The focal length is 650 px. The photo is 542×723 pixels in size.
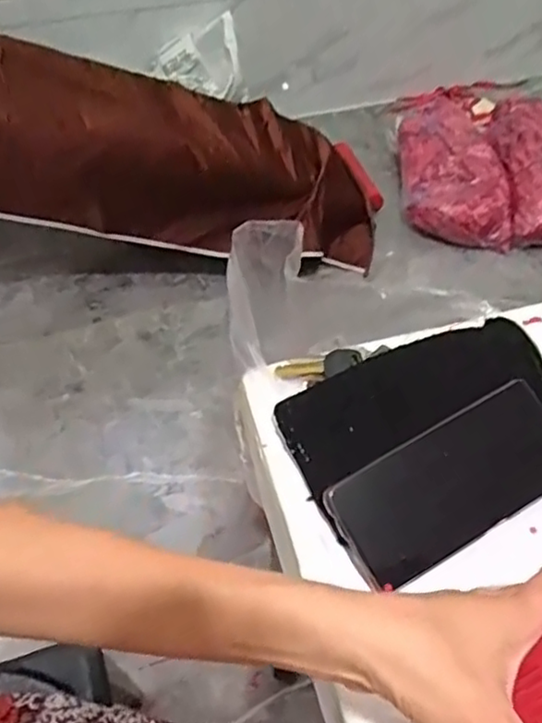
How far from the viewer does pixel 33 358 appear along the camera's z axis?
1.497 m

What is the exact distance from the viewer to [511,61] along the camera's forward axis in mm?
1943

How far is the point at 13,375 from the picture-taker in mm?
1488

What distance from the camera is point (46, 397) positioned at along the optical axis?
4.772 ft

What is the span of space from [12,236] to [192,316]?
1.899 feet

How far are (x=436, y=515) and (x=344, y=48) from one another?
166.7 centimetres

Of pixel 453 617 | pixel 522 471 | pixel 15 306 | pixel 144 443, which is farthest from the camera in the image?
pixel 15 306

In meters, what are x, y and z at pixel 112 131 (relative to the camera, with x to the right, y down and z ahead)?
(-0.317, -0.457, 1.327)

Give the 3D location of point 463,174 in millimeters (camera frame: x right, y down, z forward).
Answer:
(489, -476, 1684)

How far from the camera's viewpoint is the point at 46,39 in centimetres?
165.9

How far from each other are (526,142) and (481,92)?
1.154ft

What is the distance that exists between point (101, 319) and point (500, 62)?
54.44 inches

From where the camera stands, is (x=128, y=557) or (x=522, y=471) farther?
(x=522, y=471)

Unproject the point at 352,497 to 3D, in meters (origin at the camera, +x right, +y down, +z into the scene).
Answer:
(0.053, 0.088, 0.420)

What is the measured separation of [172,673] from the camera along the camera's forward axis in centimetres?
115.2

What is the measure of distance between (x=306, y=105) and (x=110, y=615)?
1.822 meters

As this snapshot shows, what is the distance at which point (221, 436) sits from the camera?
4.420ft

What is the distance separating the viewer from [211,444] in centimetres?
134.1

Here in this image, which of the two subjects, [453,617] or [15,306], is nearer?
[453,617]

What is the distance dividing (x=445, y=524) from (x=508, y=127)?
5.290ft

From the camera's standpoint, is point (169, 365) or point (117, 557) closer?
point (117, 557)

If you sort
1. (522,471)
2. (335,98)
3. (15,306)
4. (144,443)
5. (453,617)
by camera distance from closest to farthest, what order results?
(453,617)
(522,471)
(144,443)
(15,306)
(335,98)

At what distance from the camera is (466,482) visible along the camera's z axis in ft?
1.415
